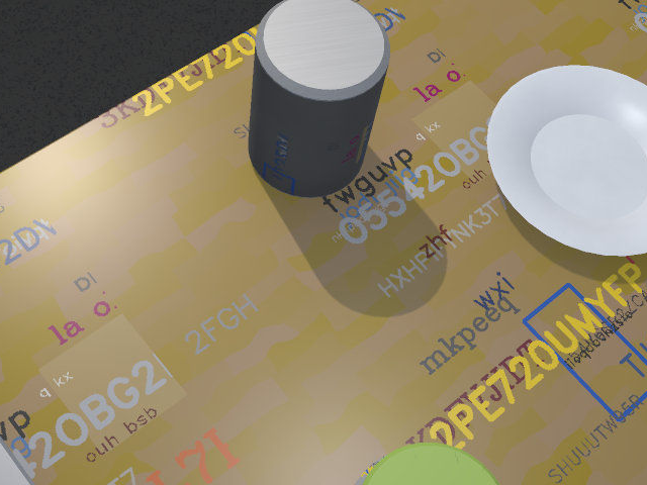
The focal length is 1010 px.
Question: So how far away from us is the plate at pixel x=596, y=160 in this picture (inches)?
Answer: 25.9 inches

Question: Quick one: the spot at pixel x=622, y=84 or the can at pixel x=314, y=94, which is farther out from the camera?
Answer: The spot at pixel x=622, y=84

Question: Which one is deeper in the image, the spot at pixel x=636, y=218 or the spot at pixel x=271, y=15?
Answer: The spot at pixel x=636, y=218

